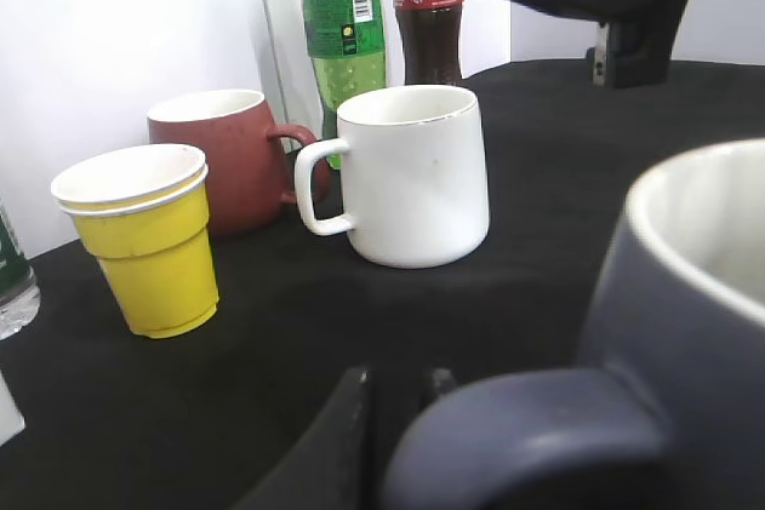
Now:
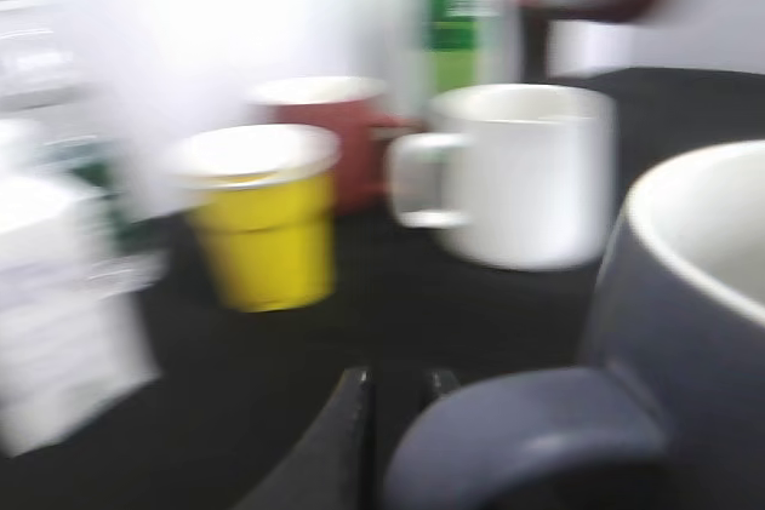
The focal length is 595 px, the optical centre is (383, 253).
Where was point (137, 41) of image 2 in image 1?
out of view
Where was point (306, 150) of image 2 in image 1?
[189, 167]
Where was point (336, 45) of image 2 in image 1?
[220, 57]
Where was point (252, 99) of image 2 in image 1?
[135, 119]
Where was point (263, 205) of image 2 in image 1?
[144, 228]
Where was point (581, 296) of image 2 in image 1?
[481, 285]
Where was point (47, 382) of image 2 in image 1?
out of view
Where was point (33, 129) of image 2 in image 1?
out of view
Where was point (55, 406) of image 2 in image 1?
out of view
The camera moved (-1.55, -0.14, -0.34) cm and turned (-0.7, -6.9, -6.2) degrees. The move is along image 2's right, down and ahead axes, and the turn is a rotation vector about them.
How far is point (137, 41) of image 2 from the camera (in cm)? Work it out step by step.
Match in image 1: out of view, so can't triangulate
Depth by eye ≈ 39.4 cm
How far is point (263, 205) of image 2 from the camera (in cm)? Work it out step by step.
Match in image 1: (144, 228)
Lens distortion: small
Corrected for the turn = (144, 228) rotated by (0.7, 6.9, 6.2) degrees = (228, 201)
Disparity in x = 228 − 263 = -35 px
Pixels from centre = 228 − 383 = -155 px
Depth = (focal length × move right − pixels from centre × move ahead) / disparity = (595 × (-1.55) − (-155) × (-0.34)) / (-35) = (-922.25 − 52.7) / (-35) = -974.95 / (-35) = 27.9 cm
